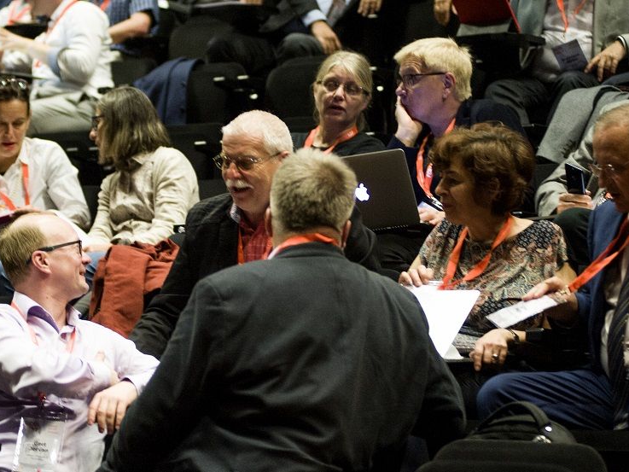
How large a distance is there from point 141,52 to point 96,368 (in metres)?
7.00

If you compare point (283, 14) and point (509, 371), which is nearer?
point (509, 371)

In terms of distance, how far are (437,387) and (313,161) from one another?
570 millimetres

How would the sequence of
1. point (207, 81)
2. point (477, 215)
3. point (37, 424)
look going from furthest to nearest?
point (207, 81), point (477, 215), point (37, 424)

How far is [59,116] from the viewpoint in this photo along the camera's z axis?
11.2 meters

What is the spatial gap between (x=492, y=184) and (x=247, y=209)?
72cm

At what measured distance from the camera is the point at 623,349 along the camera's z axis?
5524 mm

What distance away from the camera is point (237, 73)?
34.8 feet

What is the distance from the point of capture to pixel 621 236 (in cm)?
568

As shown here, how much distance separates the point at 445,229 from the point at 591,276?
2.94ft

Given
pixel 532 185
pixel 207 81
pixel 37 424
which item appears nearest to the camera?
pixel 37 424

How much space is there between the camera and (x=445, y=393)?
453cm

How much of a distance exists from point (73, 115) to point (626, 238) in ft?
19.6

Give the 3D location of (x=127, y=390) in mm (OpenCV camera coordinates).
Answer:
(-451, 373, 5034)

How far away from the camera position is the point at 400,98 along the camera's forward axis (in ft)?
26.4

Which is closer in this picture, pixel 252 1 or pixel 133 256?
pixel 133 256

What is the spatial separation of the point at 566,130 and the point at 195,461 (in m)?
4.30

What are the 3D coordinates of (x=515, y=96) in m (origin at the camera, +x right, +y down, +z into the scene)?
(0.87, -0.61, 9.07)

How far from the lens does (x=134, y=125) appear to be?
8.68 metres

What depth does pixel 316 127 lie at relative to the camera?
356 inches

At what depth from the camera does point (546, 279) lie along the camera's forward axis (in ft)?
19.3

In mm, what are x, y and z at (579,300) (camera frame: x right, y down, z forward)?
(742, 179, 5815)
